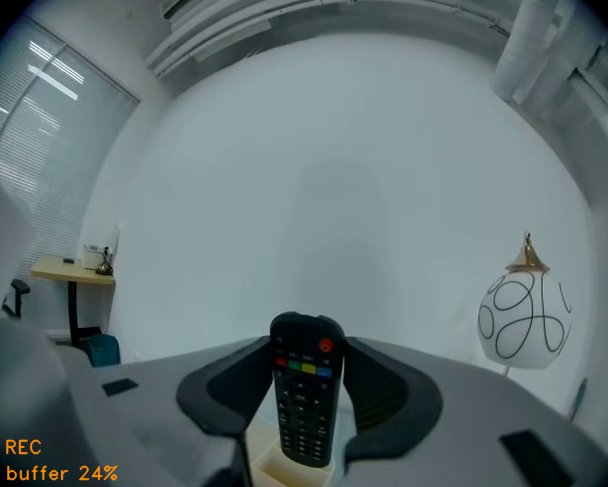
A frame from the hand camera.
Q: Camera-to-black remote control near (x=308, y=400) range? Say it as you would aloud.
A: eight centimetres
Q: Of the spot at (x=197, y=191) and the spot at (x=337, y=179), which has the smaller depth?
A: the spot at (x=337, y=179)
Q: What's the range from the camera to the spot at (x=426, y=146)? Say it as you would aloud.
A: thirty-six centimetres
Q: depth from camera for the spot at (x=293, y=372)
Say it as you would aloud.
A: eight centimetres
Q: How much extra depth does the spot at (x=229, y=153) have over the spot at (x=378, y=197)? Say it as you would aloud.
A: twenty-one centimetres
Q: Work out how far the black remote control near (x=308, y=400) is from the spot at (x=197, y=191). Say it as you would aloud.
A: seventy-three centimetres
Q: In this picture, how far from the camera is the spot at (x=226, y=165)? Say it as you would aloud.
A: fifty-seven centimetres
